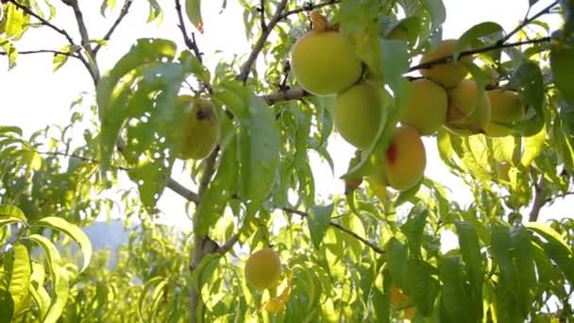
<question>What's the depth of the cluster of peaches in this frame?
A. 0.74 m
B. 0.43 m</question>
<answer>A.</answer>
<question>gripper aperture needed for the unripe green peach seen at (325,62)?
A. 0.06 m
B. 0.09 m</question>
<answer>A.</answer>
<question>Compute the real length of the cluster of peaches.
A. 0.20 m
B. 0.13 m</question>
<answer>A.</answer>
